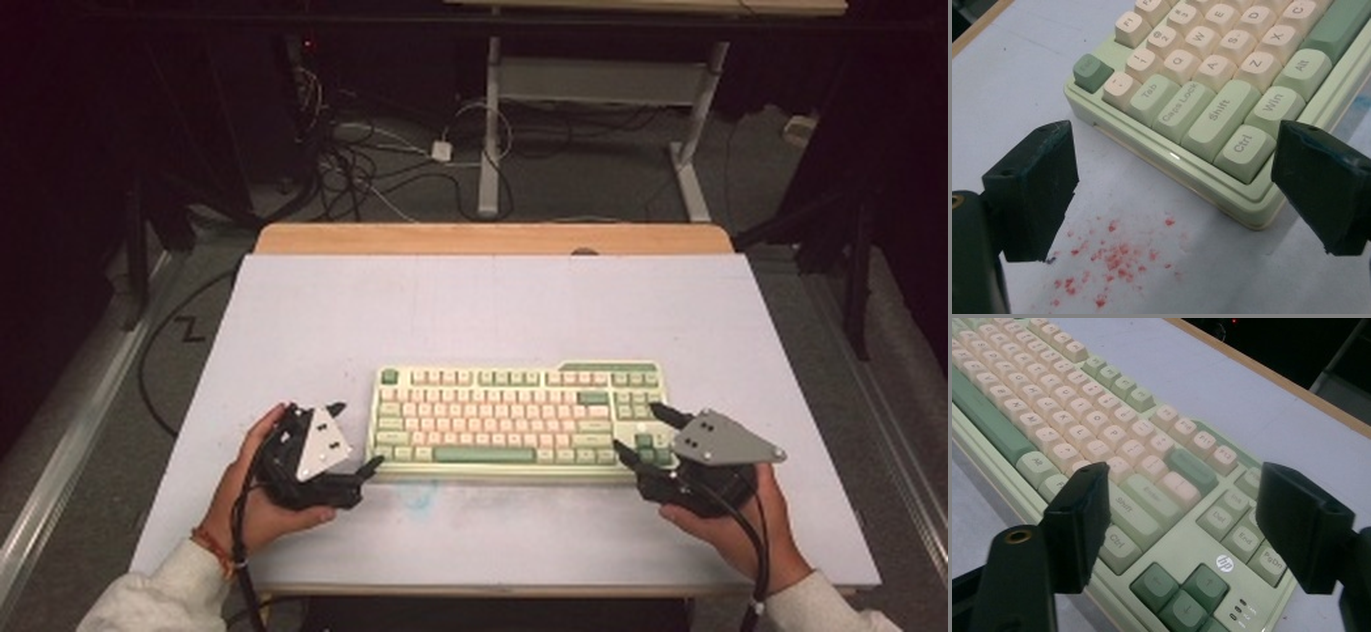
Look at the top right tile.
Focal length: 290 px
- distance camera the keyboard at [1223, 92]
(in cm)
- around 13.3 cm
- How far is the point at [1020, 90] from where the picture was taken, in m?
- around 0.246 m
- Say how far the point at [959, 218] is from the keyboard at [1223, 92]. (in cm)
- around 11.1 cm
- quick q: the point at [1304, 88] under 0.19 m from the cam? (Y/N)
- Y
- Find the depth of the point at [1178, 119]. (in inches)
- around 5.2 in
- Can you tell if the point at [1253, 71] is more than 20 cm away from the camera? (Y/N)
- N
